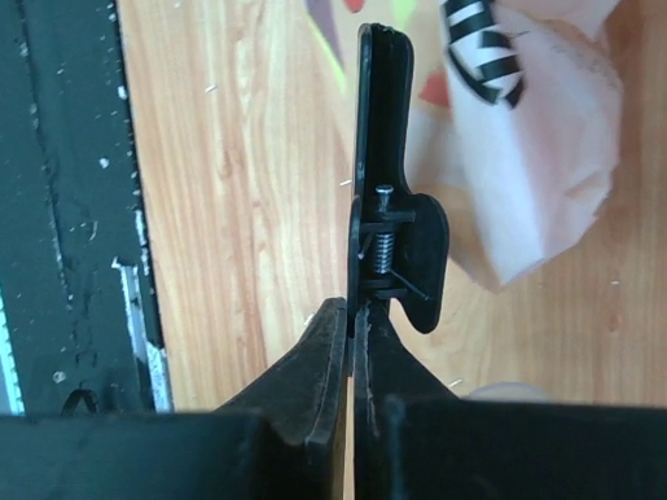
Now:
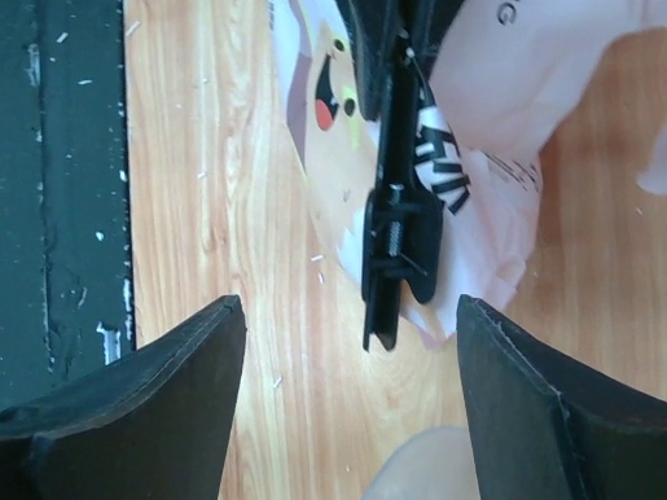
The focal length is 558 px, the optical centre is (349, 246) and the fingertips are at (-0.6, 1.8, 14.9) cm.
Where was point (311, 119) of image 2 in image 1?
out of view
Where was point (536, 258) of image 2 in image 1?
[609, 176]
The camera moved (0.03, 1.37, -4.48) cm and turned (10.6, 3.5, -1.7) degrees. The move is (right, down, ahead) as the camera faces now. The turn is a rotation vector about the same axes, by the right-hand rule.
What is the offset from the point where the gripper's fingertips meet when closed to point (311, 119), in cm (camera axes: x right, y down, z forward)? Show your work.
Match in image 1: out of view, so can't triangulate
Depth by eye ≈ 25.3 cm
Right of the camera = (x − centre x) × depth / focal length = (311 − 349) × 25.3 / 558 = -1.7 cm
Down from the camera = (y − centre y) × depth / focal length = (119 − 246) × 25.3 / 558 = -5.8 cm
Offset = (right, down, depth) − fingertips = (-1.7, -5.8, 25.3) − (-0.6, 1.8, 14.9) = (-1.1, -7.6, 10.4) cm
Between the fingers? no
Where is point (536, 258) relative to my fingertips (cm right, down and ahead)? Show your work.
Match in image 1: (609, 176)
Lens distortion: small
Without the rotation = (609, 176) rotated by (-10.6, -3.5, 1.7) degrees = (568, 287)
Disparity in x = 568 − 536 = 32 px
Pixels from centre = 568 − 349 = 219 px
Depth = (focal length × move right − pixels from centre × move ahead) / disparity = (558 × 0.03 − 219 × (-4.48)) / 32 = (16.74 − (-981.12)) / 32 = 997.86 / 32 = 31.2 cm
Right of the camera = (x − centre x) × depth / focal length = (536 − 349) × 31.2 / 558 = 10.5 cm
Down from the camera = (y − centre y) × depth / focal length = (258 − 246) × 31.2 / 558 = 0.7 cm
Offset = (right, down, depth) − fingertips = (10.5, 0.7, 31.2) − (-0.6, 1.8, 14.9) = (11.1, -1.1, 16.3) cm
Between the fingers? no
